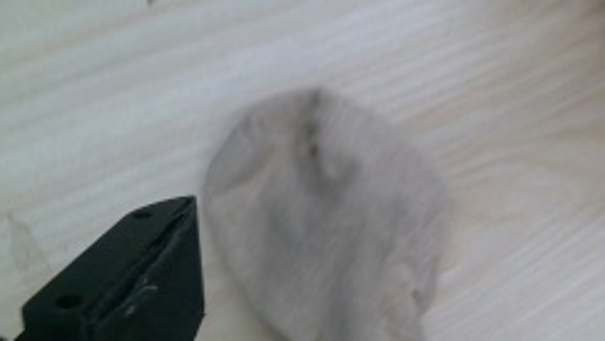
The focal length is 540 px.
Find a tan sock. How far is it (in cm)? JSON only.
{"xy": [324, 195], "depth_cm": 21.1}
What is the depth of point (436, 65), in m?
0.223
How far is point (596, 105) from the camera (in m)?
0.230
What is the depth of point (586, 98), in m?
0.229
